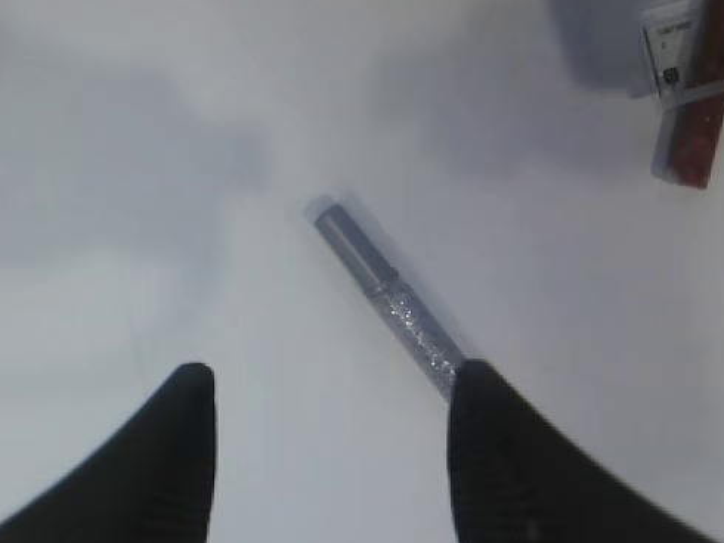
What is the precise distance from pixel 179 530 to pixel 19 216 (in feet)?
0.573

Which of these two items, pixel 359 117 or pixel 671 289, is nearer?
pixel 359 117

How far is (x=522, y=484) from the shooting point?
0.284 ft

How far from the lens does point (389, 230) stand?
256 millimetres

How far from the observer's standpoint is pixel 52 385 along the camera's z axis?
245 millimetres

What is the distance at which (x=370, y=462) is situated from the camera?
0.265 metres

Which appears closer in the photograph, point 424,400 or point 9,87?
point 9,87

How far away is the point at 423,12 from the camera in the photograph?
0.249 m

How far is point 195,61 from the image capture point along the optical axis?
0.786 ft

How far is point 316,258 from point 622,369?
11.9 centimetres

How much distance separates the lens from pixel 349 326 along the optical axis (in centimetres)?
25.8

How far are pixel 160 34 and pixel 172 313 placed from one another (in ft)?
0.311

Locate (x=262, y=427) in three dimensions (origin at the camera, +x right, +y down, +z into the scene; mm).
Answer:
(-35, 54, 257)

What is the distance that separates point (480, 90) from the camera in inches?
10.04

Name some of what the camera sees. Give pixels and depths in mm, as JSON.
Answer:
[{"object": "silver glitter glue pen", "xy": [387, 298], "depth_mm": 249}]

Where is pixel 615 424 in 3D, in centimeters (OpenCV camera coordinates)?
(9.1, 5.5, 27.6)
